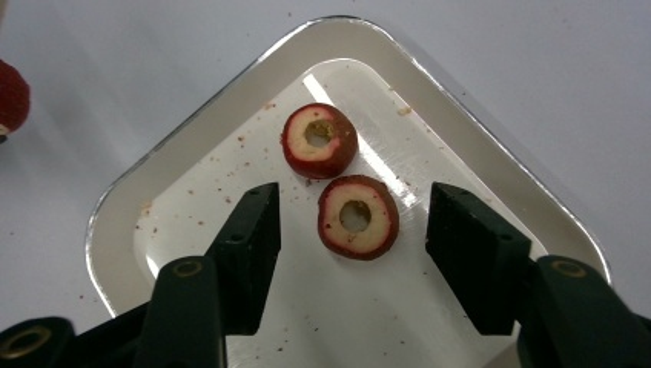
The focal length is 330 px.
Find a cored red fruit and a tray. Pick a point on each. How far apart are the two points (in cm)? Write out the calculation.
Cored red fruit: pixel (358, 210), depth: about 11.6 cm
Tray: pixel (358, 313), depth: about 12.7 cm
Gap across the image: about 4.0 cm
Depth gap = 12.7 - 11.6 = 1.1 cm
Straight-line distance = sqrt(gap across the image^2 + depth gap^2) = sqrt(4.0^2 + 1.1^2) = 4.1 cm
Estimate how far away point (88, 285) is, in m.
0.150
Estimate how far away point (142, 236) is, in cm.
14.7
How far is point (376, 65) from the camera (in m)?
0.138
